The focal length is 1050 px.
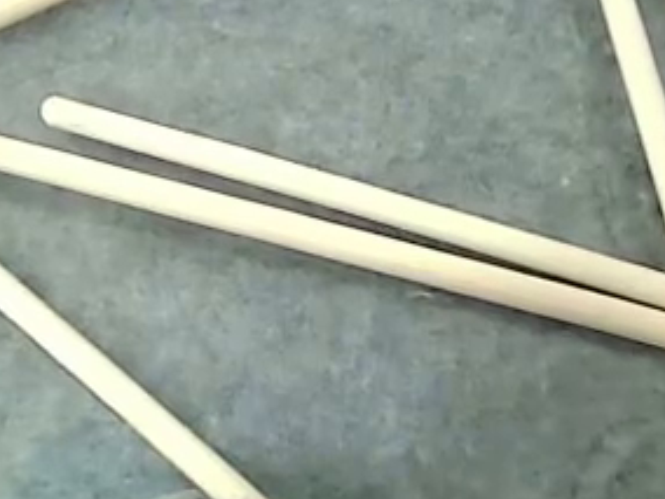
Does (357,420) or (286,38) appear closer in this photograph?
(357,420)

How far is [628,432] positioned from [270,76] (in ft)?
0.29

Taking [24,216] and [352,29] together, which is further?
[352,29]

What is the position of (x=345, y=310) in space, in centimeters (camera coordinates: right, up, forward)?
(0.2, -1.0, 17.5)

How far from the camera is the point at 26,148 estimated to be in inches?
7.20

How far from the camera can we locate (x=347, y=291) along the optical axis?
17.7 cm

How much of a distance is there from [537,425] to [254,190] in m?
0.06

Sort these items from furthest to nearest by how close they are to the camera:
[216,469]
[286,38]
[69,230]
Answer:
[286,38] > [69,230] > [216,469]

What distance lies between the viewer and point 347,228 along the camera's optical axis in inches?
7.02

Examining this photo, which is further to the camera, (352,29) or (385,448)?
(352,29)

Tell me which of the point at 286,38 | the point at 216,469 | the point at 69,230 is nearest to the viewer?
the point at 216,469

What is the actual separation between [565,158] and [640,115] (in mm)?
16

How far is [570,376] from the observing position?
6.76 inches

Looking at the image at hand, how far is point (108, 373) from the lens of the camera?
0.17 m

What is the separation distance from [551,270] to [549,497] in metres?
0.04

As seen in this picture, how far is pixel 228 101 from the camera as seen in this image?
193mm

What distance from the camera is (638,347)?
0.17 meters

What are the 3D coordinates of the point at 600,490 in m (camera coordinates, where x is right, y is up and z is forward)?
(0.042, -0.037, 0.163)

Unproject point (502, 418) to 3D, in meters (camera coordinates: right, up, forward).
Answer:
(0.027, -0.027, 0.168)

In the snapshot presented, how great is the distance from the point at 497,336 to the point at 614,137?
45mm

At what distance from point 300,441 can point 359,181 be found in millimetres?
48

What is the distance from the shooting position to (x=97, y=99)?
19.3cm

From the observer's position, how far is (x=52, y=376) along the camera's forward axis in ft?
0.55
